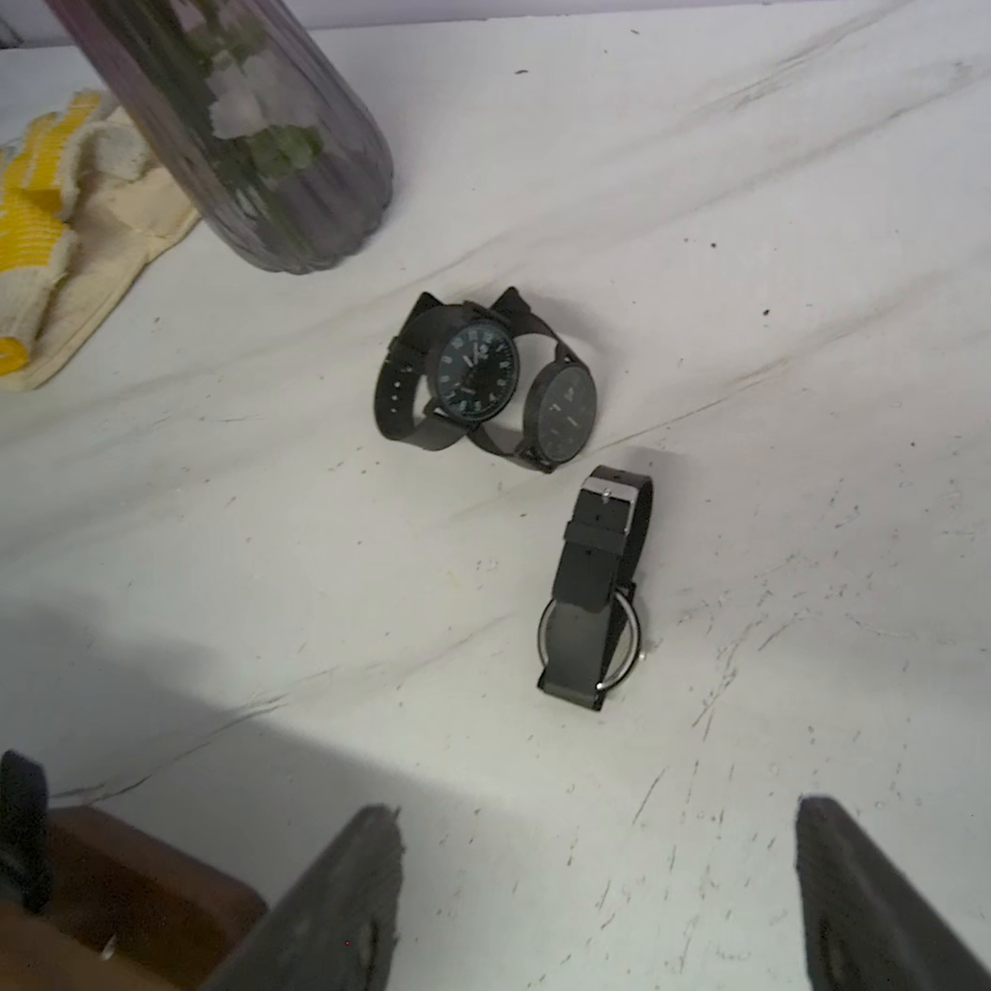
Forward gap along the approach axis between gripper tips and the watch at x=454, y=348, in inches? Estimated 7.1 inches.
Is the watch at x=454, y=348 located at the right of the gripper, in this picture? No
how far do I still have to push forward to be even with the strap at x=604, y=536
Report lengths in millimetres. Roughly 131 millimetres.
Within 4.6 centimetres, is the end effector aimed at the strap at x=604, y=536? Yes
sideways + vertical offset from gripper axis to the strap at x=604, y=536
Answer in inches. It's 0.1 inches right and 1.3 inches down in the gripper's frame.
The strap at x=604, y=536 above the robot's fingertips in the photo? Yes.
